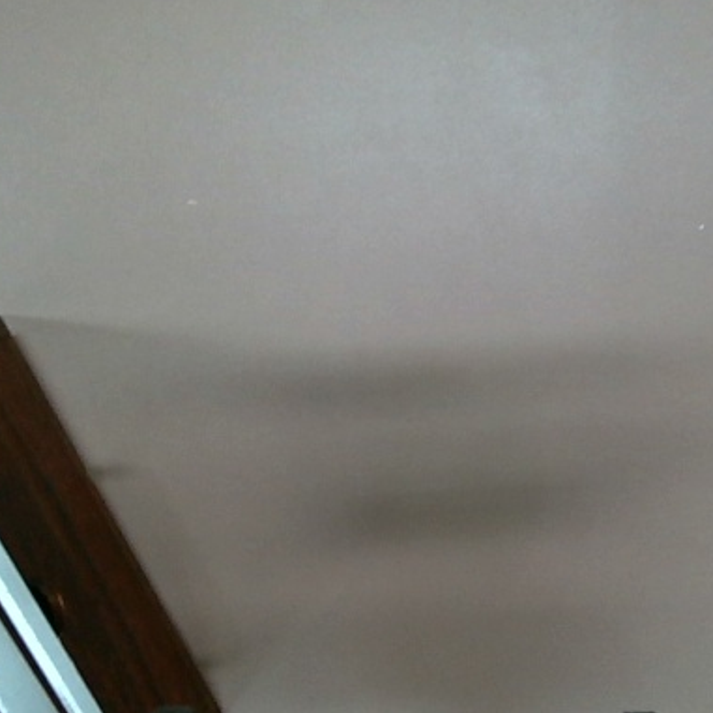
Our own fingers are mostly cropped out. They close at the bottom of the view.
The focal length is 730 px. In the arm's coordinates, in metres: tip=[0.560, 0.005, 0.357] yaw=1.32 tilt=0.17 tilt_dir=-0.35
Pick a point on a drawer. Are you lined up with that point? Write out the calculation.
Drawer: at (29, 539)
Going straight down, the gripper lands at: (444, 359)
Gap right in the picture ≈ -0.259 m
Gap up in the picture ≈ -0.091 m
Picture right, in the arm's axes = (cos(yaw), sin(yaw)) = (cos(1.32), sin(1.32)) = (0.248, 0.969)
Picture up, in the arm's axes = (-sin(yaw), cos(yaw)) = (-0.969, 0.248)
Move = gap right × picture right + gap up × picture up = -0.259 × (0.248, 0.969) + (-0.091) × (-0.969, 0.248) = (0.024, -0.274) m
Goal = tip + move = (0.560, 0.005) + (0.024, -0.274) = (0.584, -0.269) m
Distance to move = √(0.024² + (-0.274)²) = 0.275 m
Lined up (within 0.02 m)? 0.275 ≥ 0.02, so no
